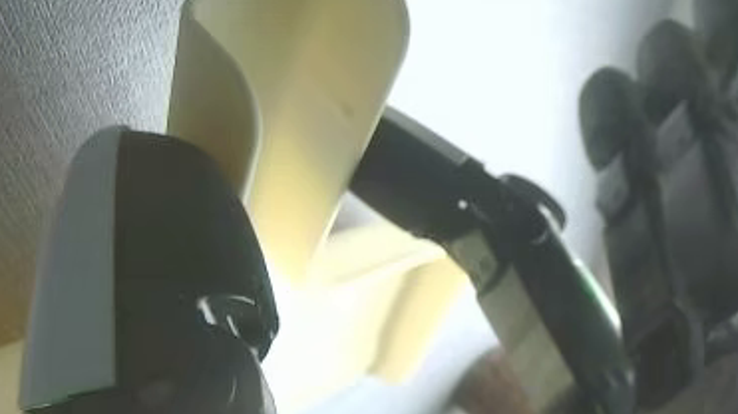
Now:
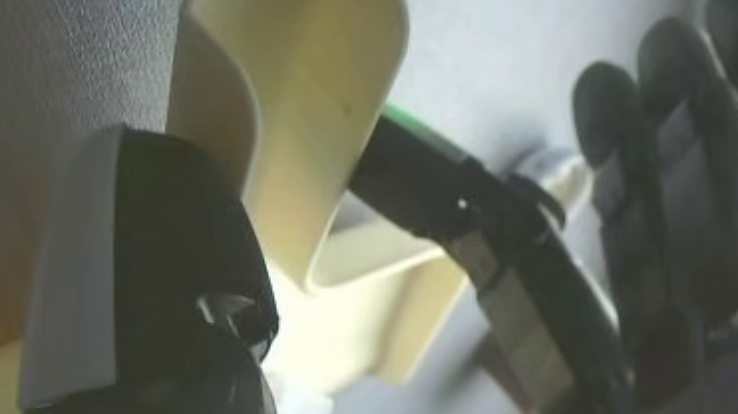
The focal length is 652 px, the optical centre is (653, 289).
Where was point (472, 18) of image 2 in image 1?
[435, 92]
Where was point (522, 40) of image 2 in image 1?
[485, 107]
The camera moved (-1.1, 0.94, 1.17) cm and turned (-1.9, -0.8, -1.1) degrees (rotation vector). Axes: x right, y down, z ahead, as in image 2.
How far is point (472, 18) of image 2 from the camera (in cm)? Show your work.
In image 1: (435, 92)
Lens distortion: small
With the camera's turn undone = (435, 92) rotated by (1.9, 0.8, 1.1) degrees = (447, 65)
Shift in y = 65 - 18 = 47 px
Pixels from centre = 65 - 289 = -224 px
Depth = (focal length · move down - pixels from centre · move ahead) / shift = (652 · 0.94 - (-224) · 1.17) / 47 = (612.88 - (-262.08)) / 47 = 874.96 / 47 = 18.6 cm
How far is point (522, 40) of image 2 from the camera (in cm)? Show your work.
In image 1: (485, 107)
Lens distortion: small
With the camera's turn undone = (485, 107) rotated by (1.9, 0.8, 1.1) degrees = (497, 81)
Shift in y = 81 - 40 = 41 px
Pixels from centre = 81 - 289 = -208 px
Depth = (focal length · move down - pixels from centre · move ahead) / shift = (652 · 0.94 - (-208) · 1.17) / 41 = (612.88 - (-243.36)) / 41 = 856.24 / 41 = 20.9 cm
